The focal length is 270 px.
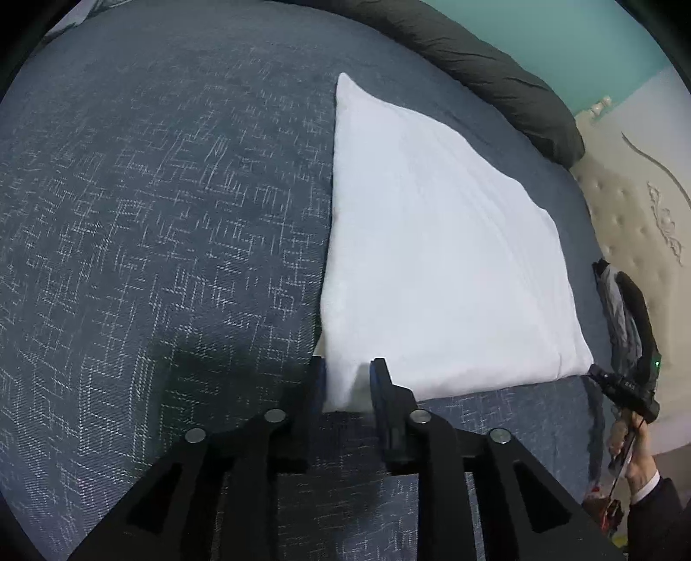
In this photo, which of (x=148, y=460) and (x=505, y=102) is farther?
(x=505, y=102)

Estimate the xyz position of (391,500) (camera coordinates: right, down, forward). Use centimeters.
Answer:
(2.6, 11.7, 11.6)

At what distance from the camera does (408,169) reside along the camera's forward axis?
19.7cm

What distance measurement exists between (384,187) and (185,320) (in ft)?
0.498

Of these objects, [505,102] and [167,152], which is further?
[505,102]

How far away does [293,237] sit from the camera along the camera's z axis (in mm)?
144

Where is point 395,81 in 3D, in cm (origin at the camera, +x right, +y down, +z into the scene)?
(7.4, -31.2, 29.0)

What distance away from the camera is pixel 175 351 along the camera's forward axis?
99mm

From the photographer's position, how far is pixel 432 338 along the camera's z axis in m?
0.152

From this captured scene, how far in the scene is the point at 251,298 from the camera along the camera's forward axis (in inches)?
4.83

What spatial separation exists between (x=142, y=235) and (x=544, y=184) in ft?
2.379

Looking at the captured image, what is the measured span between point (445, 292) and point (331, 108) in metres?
0.192

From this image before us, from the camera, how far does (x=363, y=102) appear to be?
214 millimetres

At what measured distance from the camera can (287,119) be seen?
17.5 cm

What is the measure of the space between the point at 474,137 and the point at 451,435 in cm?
43.1

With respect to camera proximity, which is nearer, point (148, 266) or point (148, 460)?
point (148, 460)

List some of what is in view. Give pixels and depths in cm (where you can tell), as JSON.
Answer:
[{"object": "cream tufted headboard", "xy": [626, 241]}, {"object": "folded white garment", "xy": [436, 268], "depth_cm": 17.1}, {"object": "blue-grey bedspread", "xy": [151, 241], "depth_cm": 10.7}, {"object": "dark grey rolled duvet", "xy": [488, 73]}]

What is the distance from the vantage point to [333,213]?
158mm
